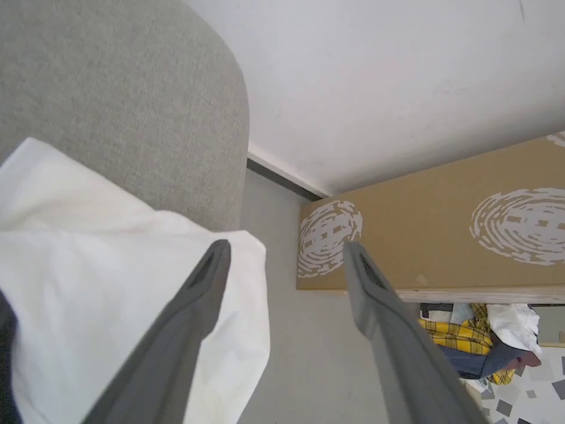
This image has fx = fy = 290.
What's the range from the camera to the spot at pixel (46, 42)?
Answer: 6.4 inches.
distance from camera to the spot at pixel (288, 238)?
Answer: 29.9 inches.
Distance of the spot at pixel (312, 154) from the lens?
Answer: 25.7 inches.
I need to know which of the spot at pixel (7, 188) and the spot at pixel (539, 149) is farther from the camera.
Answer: The spot at pixel (539, 149).
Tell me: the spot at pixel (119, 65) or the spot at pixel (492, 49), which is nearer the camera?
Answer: The spot at pixel (119, 65).
